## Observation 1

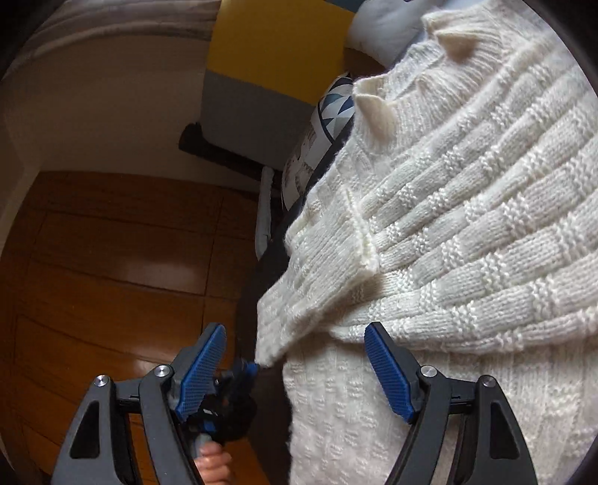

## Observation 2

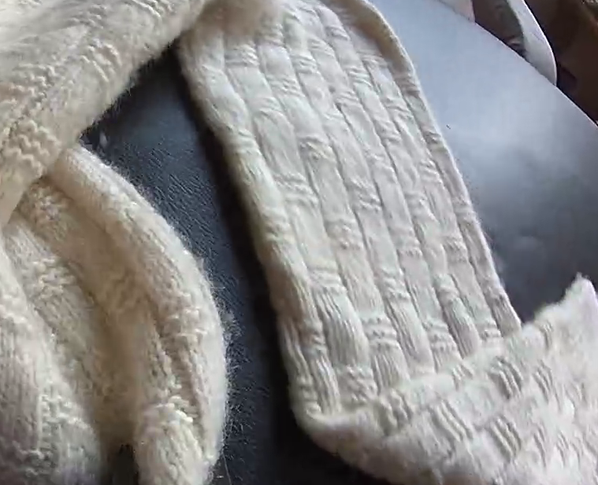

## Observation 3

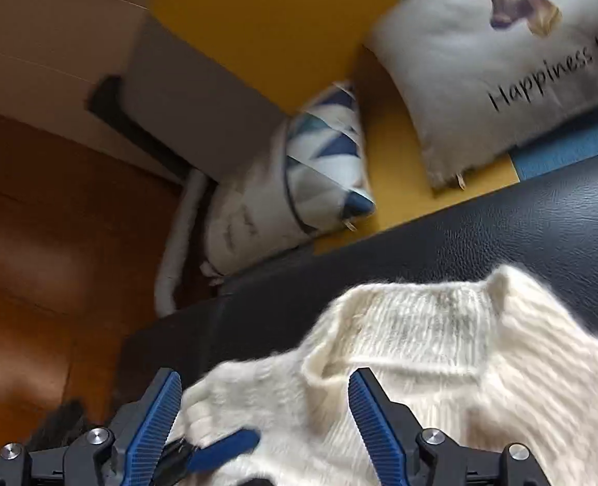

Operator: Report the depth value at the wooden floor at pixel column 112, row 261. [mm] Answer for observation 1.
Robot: 1026 mm
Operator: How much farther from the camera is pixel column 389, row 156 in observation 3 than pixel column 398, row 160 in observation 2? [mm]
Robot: 290 mm
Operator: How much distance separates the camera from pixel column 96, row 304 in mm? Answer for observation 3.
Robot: 1050 mm
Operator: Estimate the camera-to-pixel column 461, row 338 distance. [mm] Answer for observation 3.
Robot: 128 mm
